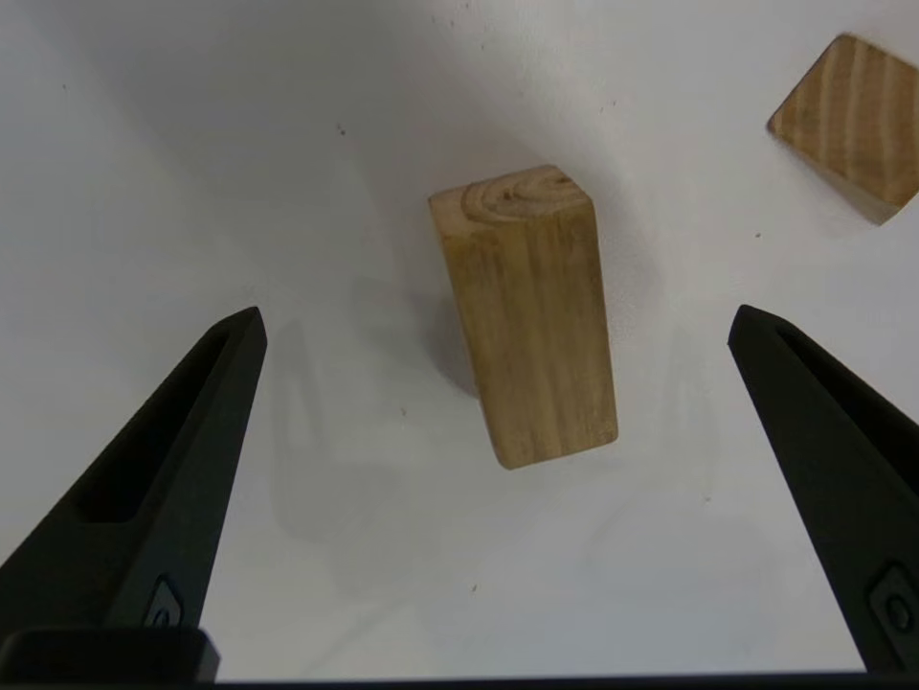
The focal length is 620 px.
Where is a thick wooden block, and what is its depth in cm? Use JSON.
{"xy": [514, 221], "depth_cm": 11.2}
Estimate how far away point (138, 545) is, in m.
0.07
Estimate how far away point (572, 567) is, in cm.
21.2
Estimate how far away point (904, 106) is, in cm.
13.1
